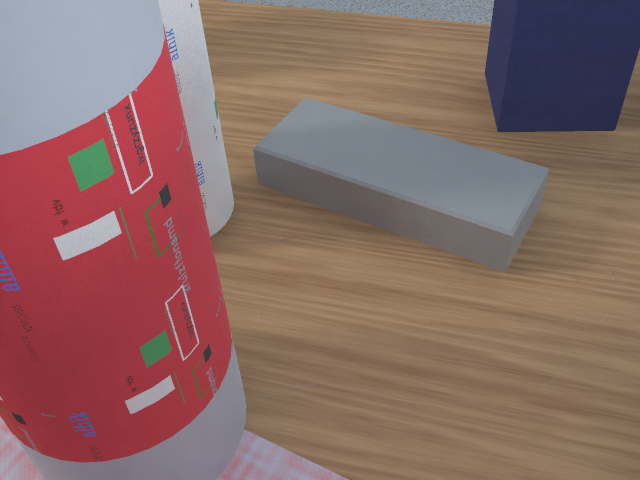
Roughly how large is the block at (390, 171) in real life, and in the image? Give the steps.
True size: about 12.7 cm
Endpoints: (273, 129), (531, 222)
Size in the image = sqrt((531 - 273)^2 + (222 - 129)^2) = 274 px
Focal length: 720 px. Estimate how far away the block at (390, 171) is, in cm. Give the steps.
Distance from the camera = focal length * true size / size in the image = 720 * 12.7 / 274 = 33.4 cm
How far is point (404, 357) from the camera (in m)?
0.278
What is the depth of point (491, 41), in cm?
39.2
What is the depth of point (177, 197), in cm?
17.1
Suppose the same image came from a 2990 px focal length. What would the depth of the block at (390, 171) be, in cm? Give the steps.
Distance from the camera = focal length * true size / size in the image = 2990 * 12.7 / 274 = 138.6 cm
